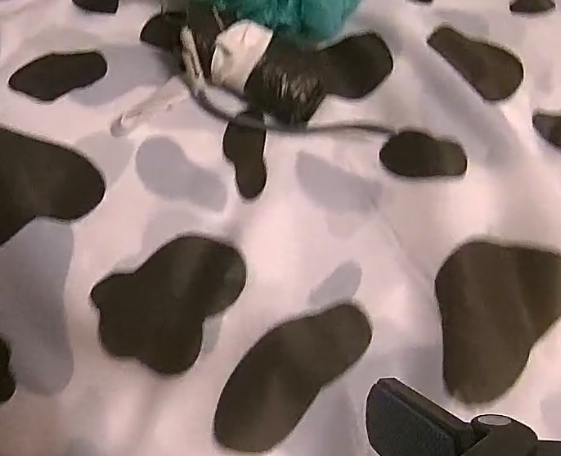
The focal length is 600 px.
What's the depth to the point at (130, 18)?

40.0cm

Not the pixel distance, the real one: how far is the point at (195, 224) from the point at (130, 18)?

18.5cm

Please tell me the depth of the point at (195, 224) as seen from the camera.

30.2cm

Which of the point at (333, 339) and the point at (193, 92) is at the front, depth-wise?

the point at (333, 339)

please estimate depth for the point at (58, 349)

26.8cm

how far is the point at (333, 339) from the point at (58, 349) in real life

12.7cm

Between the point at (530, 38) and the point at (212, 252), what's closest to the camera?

the point at (212, 252)

